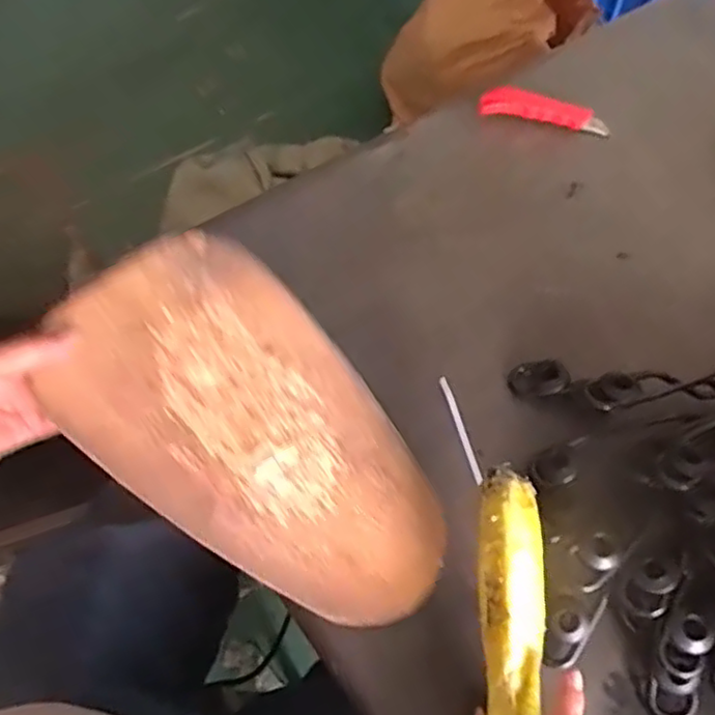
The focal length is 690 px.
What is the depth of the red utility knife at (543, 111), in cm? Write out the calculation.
Opposite edges: (477, 105), (609, 129)
Real size across the line of sight ≈ 15.3 cm
Apparent size = sqrt((609 - 477)^2 + (129 - 105)^2) = 134 px
Distance = focal length * real size / apparent size = 690 * 15.3 / 134 = 78.8 cm
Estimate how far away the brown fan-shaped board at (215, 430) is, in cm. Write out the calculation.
Opposite edges: (95, 279), (419, 605)
Real size across the line of sight ≈ 35.3 cm
Apparent size = sqrt((419 - 95)^2 + (605 - 279)^2) = 460 px
Distance = focal length * real size / apparent size = 690 * 35.3 / 460 = 52.9 cm
